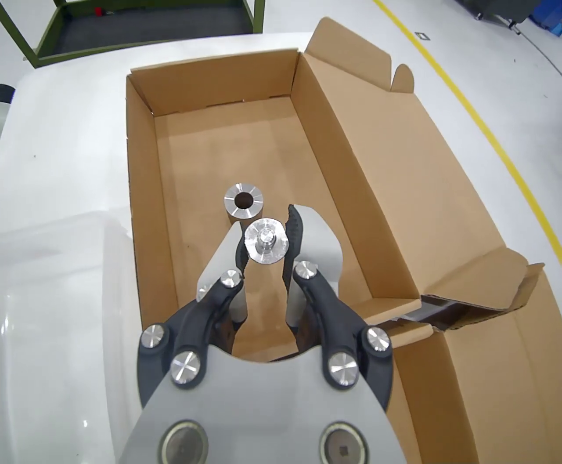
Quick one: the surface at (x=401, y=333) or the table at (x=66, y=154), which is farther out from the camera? The table at (x=66, y=154).
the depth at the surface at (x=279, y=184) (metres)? About 0.266 m.
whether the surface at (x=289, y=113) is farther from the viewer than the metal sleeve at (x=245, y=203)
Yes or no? Yes.
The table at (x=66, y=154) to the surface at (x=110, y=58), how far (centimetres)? About 19.8 cm.
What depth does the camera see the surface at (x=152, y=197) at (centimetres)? About 22.0 cm.
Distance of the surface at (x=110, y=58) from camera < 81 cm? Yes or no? Yes.
